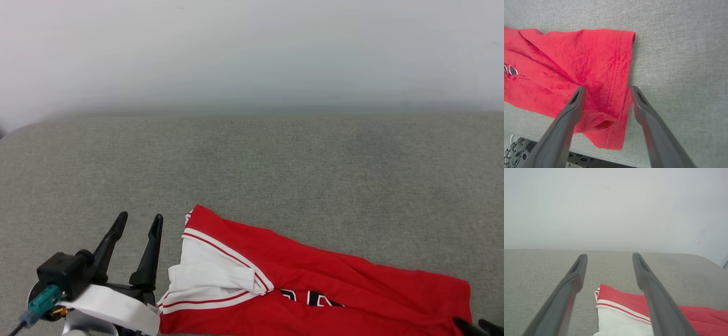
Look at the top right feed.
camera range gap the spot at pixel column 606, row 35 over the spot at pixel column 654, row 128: 6 centimeters
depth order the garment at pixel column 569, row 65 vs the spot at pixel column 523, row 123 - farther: the spot at pixel column 523, row 123
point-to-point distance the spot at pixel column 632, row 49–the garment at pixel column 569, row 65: 8 centimeters
